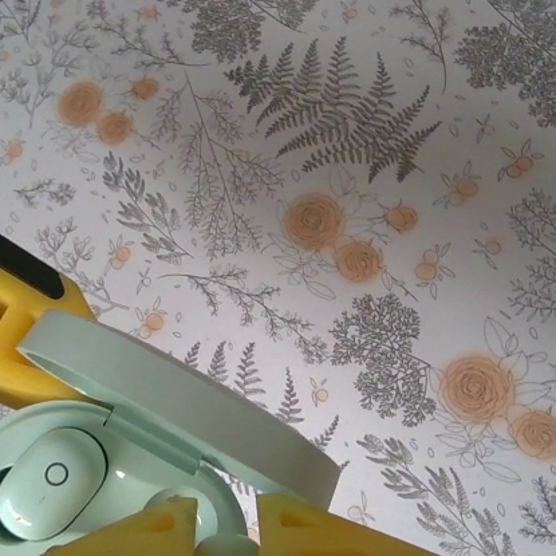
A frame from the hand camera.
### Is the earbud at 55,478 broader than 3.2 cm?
no

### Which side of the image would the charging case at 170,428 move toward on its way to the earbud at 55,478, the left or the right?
left

